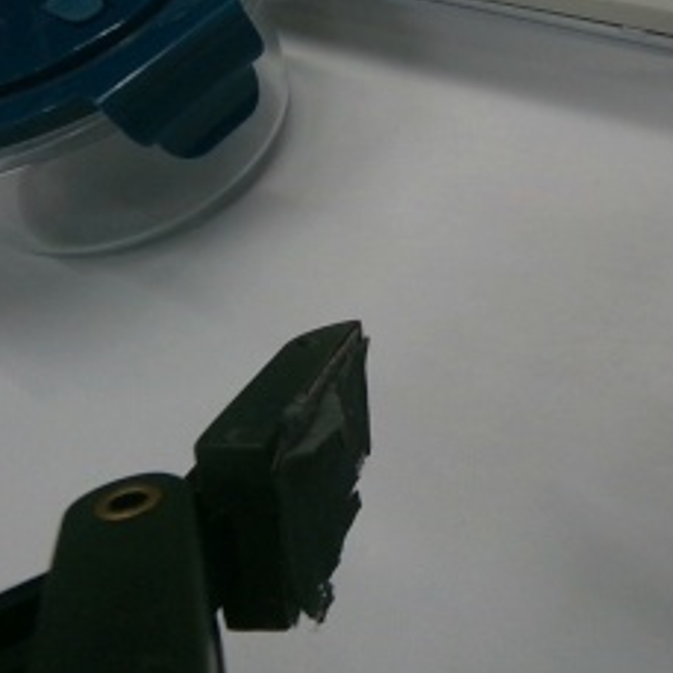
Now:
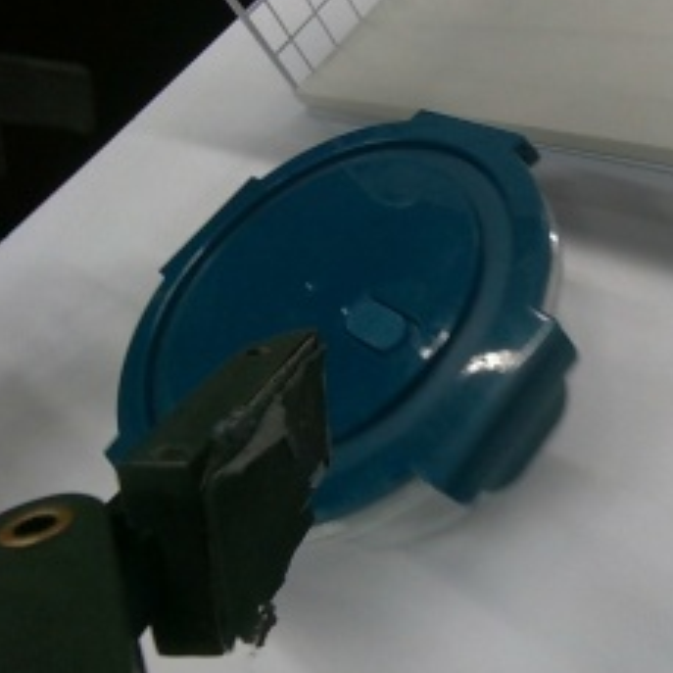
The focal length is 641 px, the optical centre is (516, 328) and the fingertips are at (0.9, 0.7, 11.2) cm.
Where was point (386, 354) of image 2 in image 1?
[80, 25]
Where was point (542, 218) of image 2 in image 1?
out of view
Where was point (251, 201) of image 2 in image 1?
out of view
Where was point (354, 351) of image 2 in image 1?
[51, 24]
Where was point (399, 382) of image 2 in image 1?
[86, 42]
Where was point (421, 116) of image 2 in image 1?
out of view
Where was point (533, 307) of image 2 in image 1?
out of view
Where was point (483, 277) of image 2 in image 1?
out of view
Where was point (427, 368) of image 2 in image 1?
[117, 35]
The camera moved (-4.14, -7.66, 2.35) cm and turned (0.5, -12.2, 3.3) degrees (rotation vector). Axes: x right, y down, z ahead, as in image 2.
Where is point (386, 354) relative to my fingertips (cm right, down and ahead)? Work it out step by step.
Same point in image 1: (80, 25)
Lens distortion: small
With the camera's turn undone = (80, 25) rotated by (-0.5, 12.2, -3.3) degrees = (244, 84)
Disparity in y = 84 - 354 = -270 px
Pixels from centre = 84 - 328 = -244 px
Depth = (focal length * move down - pixels from centre * move ahead) / disparity = (641 * (-7.66) - (-244) * 2.35) / (-270) = (-4910.06 - (-573.4)) / (-270) = -4336.66 / (-270) = 16.1 cm
Right of the camera = (x - centre x) * depth / focal length = (386 - 516) * 16.1 / 641 = -3.3 cm
Down from the camera = (y - centre y) * depth / focal length = (354 - 328) * 16.1 / 641 = 0.7 cm
From the fingertips = (right, down, depth) - fingertips = (-3.3, 0.7, 16.1) - (0.9, 0.7, 11.2) = (-4.2, 0.0, 4.9) cm
Between the fingers? no
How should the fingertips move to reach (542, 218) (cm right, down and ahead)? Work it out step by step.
Same point in image 1: out of view, so can't triangulate
Depth ~ 17.7 cm
Right of the camera = (x - centre x) * depth / focal length = (542 - 516) * 17.7 / 641 = 0.7 cm
Down from the camera = (y - centre y) * depth / focal length = (218 - 328) * 17.7 / 641 = -3.0 cm
From the fingertips = (right, down, depth) - fingertips = (0.7, -3.0, 17.7) - (0.9, 0.7, 11.2) = (-0.2, -3.7, 6.5) cm
Between the fingers? no
